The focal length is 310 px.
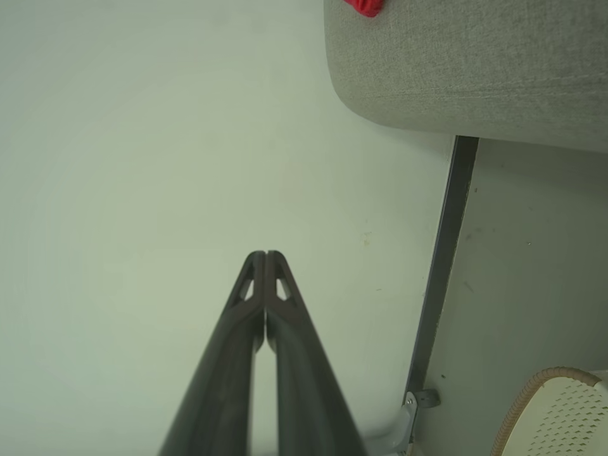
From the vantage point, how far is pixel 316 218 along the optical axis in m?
0.61

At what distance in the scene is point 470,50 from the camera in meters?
0.20

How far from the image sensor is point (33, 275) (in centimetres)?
51.9

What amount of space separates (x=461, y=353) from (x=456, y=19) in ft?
2.31

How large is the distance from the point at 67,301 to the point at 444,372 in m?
0.86

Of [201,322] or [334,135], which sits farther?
[201,322]

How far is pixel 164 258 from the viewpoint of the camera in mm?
575

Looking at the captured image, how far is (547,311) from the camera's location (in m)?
0.51

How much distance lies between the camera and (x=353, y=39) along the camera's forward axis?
1.085 ft

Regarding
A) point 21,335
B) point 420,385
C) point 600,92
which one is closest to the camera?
point 600,92

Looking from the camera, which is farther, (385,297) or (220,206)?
(385,297)

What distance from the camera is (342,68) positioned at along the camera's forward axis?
1.272 feet

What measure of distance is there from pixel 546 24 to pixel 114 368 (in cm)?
82.0

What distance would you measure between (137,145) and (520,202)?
64.5 cm

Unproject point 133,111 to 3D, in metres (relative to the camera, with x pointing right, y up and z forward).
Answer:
(-0.267, 0.182, 0.479)

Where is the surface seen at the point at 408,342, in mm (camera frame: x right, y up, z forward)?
(266, -292, 788)

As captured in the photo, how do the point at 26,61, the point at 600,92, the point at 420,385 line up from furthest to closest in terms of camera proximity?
1. the point at 420,385
2. the point at 26,61
3. the point at 600,92

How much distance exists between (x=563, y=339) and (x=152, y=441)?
0.90m

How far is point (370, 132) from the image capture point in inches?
22.67

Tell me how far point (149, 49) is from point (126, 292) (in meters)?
0.43

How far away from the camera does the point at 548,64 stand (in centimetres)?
15.9

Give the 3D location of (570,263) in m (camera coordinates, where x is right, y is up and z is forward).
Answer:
(0.390, -0.052, 0.471)

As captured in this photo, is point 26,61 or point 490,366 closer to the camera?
point 26,61
